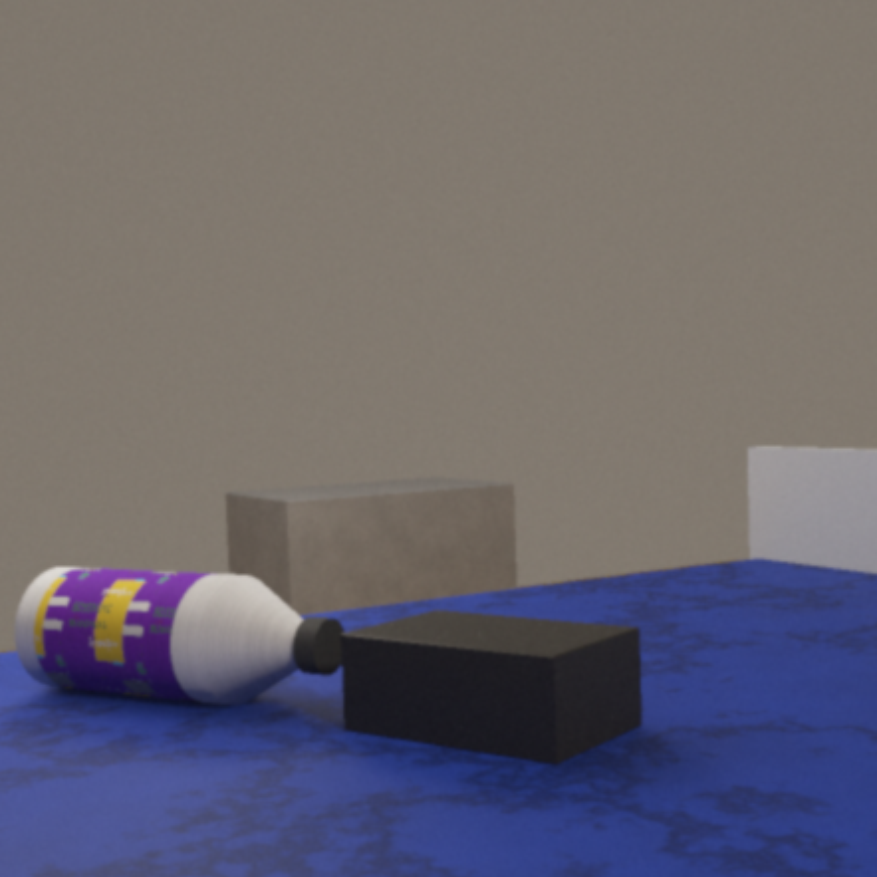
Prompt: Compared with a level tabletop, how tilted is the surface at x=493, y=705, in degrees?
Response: 90

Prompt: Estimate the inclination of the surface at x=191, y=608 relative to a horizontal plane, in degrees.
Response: 52

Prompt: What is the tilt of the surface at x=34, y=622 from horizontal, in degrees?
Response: 75

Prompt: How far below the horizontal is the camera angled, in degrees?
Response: 2

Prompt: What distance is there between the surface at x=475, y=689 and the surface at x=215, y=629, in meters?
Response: 0.159

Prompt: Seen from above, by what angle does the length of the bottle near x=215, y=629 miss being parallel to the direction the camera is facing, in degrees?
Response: 60

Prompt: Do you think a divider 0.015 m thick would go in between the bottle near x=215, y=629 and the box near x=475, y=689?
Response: Yep.

